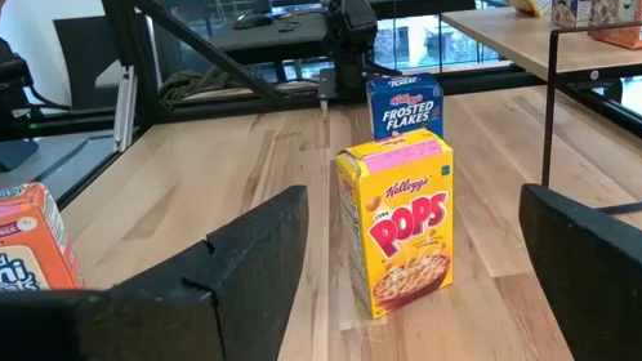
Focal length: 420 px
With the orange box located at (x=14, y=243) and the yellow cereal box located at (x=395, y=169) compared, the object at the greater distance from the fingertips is the orange box.
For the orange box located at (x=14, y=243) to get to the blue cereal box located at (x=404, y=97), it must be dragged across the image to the right.
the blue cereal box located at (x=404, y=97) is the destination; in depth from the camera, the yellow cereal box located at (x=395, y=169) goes farther
